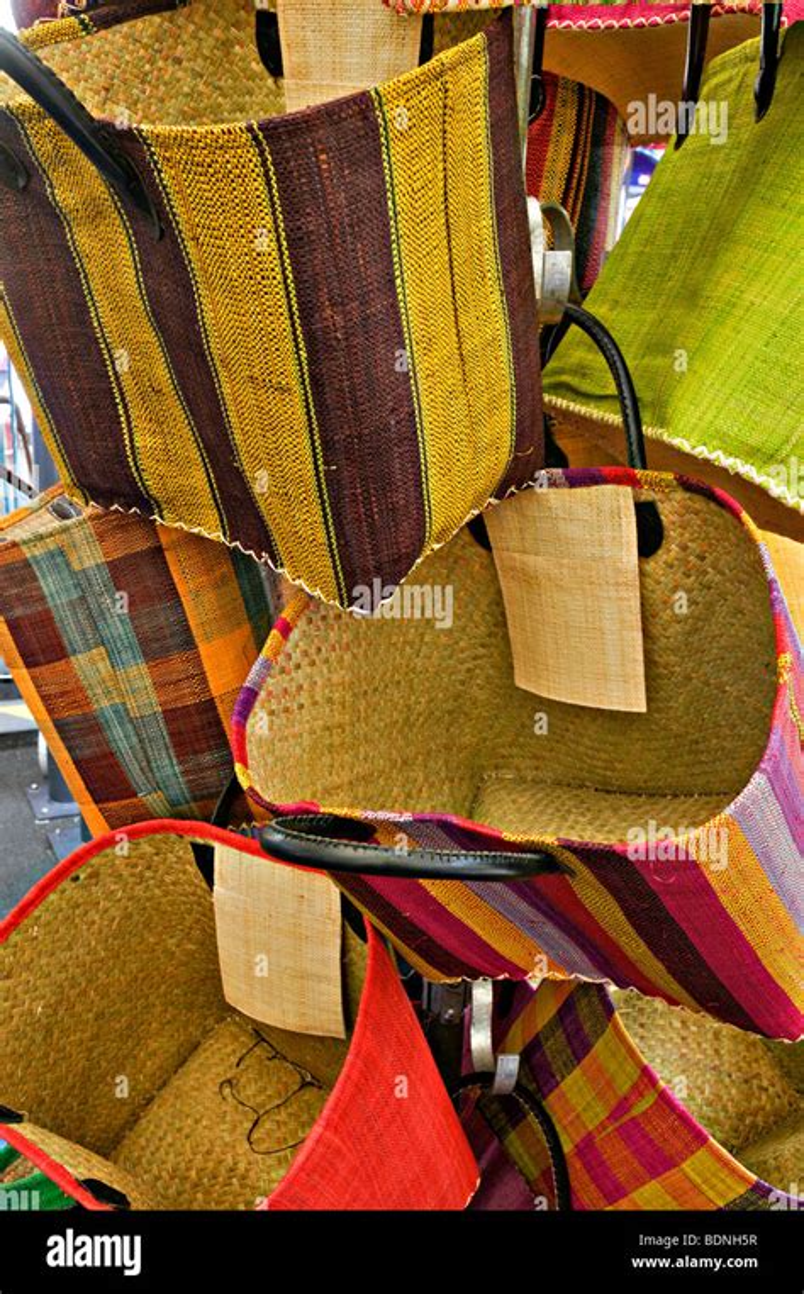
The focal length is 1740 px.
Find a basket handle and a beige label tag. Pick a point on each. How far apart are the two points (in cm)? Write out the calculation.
Basket handle: pixel (387, 862), depth ≈ 98.7 cm
Beige label tag: pixel (572, 594), depth ≈ 129.9 cm
Offset across the image ≈ 21.1 cm
Depth offset = 129.9 − 98.7 = 31.2 cm
Total distance = √(offset across the image² + depth offset²) = √(21.1² + 31.2²) = 37.7 cm
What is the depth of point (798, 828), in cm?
106.9
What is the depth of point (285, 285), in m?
1.011
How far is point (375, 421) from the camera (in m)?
1.054
